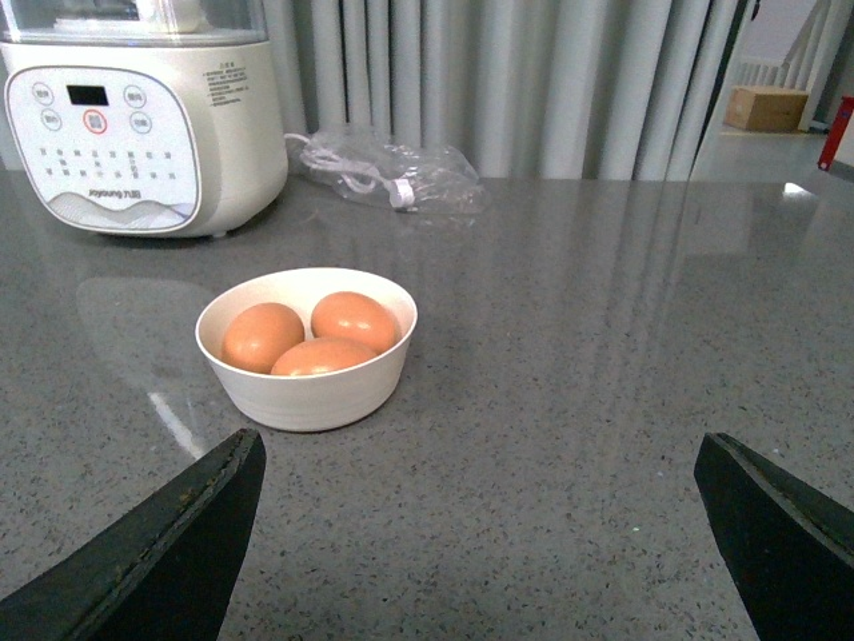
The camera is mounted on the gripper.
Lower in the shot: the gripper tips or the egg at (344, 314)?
The gripper tips are lower in the shot.

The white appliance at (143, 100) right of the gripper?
No

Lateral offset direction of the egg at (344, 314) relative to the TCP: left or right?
Left, as far as I can tell.

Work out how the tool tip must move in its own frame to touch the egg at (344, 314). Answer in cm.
It's 5.6 cm left, 7.8 cm down and 19.4 cm forward in the gripper's frame.

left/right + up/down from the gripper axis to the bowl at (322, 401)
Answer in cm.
Move 6.0 cm left and 9.0 cm down.

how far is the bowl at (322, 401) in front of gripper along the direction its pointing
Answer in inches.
Roughly 5.1 in.

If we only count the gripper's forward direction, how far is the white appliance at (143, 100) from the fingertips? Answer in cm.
I'd say 36.3 cm.

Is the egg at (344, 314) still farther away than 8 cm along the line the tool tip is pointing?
Yes

